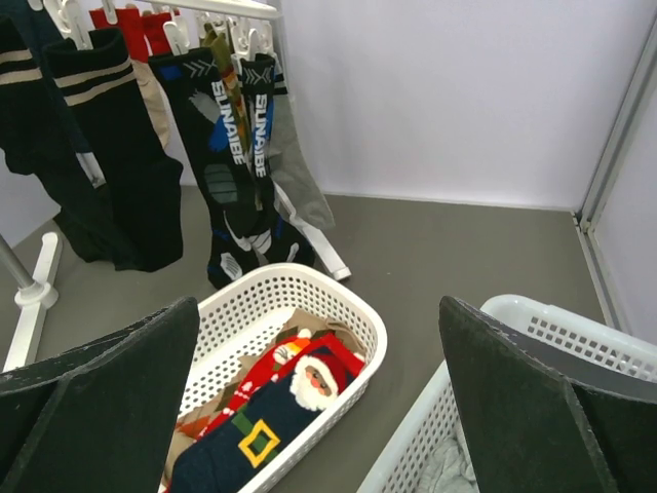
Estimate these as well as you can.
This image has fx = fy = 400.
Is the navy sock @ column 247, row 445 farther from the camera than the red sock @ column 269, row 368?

No

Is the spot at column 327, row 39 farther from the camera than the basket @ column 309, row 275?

Yes

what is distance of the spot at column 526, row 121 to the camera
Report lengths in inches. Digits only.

28.4

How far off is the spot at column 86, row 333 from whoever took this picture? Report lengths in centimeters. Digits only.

64.2

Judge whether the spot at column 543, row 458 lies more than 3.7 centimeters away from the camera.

Yes

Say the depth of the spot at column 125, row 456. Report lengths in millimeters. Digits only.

94

